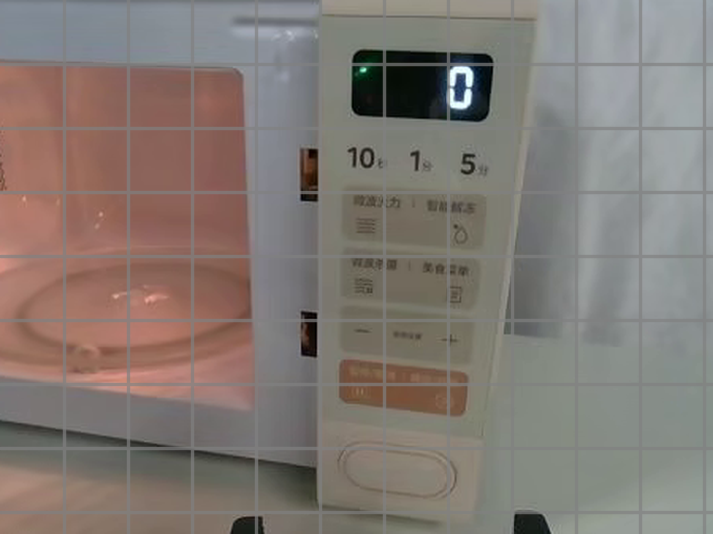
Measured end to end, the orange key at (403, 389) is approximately 5.9 cm.
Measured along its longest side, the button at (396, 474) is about 5.6 cm.
